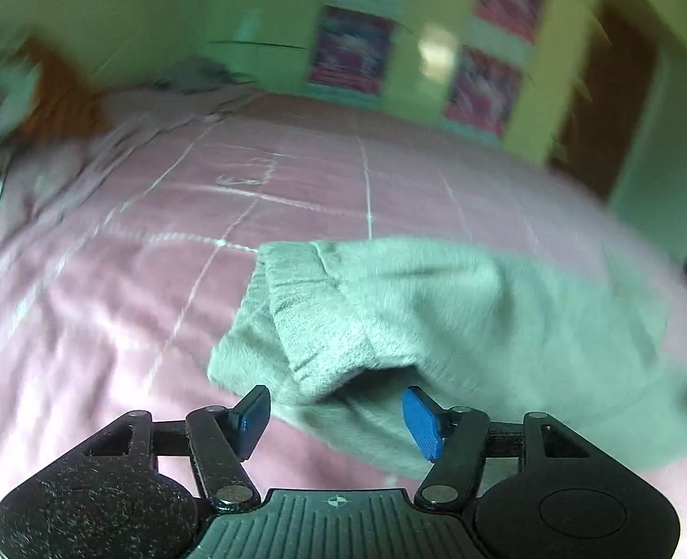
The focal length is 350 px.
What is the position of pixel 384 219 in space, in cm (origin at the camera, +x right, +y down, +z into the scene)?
(5.3, -8.0, 45.7)

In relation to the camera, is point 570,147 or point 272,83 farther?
point 570,147

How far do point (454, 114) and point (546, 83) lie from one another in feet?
2.393

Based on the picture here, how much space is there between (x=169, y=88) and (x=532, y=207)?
1011 millimetres

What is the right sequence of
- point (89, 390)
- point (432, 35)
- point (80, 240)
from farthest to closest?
1. point (432, 35)
2. point (80, 240)
3. point (89, 390)

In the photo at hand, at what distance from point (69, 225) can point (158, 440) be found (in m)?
0.357

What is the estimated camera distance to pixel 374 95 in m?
1.841

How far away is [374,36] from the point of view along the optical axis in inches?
64.49

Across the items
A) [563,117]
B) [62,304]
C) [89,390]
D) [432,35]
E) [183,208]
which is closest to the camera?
[89,390]

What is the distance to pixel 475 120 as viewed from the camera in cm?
192.9

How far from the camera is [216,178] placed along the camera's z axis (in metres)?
0.454

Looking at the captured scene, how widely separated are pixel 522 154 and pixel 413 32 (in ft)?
3.523

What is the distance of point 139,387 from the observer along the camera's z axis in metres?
0.180

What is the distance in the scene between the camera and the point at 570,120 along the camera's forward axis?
2.400 metres

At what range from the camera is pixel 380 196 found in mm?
511

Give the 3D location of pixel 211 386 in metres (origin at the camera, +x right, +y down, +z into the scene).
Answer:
(-0.081, 0.063, 0.196)

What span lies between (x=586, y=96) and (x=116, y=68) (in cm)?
335.2

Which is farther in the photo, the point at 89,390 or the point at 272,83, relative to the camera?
the point at 272,83

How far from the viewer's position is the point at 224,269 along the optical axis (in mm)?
298

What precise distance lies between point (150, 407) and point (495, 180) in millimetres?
856

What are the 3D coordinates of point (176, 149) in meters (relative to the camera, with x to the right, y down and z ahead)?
(-0.280, -0.225, 0.519)

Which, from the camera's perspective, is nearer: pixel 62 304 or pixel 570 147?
pixel 62 304

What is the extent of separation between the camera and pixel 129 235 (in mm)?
310
